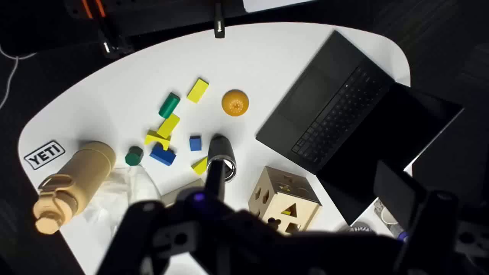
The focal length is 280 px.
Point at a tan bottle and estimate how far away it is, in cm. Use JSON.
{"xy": [86, 175], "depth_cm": 62.8}
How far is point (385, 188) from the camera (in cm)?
14.8
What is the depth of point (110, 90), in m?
0.703
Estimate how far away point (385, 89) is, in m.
0.791
